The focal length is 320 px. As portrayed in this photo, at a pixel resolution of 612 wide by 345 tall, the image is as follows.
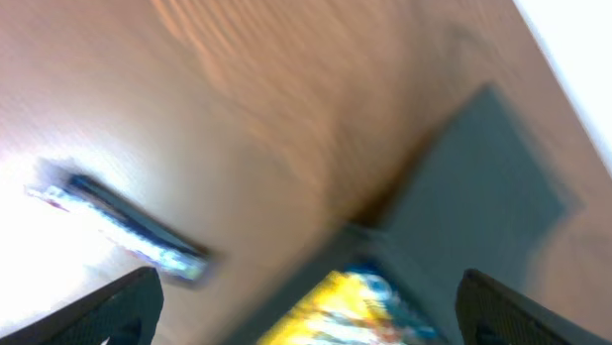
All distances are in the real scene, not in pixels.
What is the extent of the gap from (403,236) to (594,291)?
336 millimetres

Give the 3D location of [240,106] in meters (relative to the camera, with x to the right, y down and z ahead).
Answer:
(-0.062, -0.062, 0.304)

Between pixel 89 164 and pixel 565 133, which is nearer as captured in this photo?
pixel 89 164

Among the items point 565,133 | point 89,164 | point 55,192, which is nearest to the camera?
point 55,192

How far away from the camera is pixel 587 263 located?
0.40 m

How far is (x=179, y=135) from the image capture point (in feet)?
0.96

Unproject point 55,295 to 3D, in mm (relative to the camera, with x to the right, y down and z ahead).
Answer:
(-213, 105, 271)

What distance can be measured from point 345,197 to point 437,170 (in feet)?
0.30

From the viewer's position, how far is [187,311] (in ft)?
0.97

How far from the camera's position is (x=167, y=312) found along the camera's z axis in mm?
291

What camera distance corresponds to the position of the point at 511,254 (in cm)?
33.6

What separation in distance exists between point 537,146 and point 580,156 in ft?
0.22

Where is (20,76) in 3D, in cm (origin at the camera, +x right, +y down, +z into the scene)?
(-23.8, -7.9, 26.5)

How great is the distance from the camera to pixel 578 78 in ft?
1.30

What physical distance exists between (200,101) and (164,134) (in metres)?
0.04

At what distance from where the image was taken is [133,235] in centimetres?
25.8

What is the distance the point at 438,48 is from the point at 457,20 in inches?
1.64

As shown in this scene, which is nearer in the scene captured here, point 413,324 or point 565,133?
point 413,324

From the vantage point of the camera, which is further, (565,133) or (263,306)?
(565,133)

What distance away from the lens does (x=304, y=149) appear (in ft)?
1.04

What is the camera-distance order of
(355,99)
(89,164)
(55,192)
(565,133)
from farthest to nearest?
(565,133) → (355,99) → (89,164) → (55,192)

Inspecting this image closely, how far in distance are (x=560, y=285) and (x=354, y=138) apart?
319mm

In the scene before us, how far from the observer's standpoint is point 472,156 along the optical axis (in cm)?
35.2
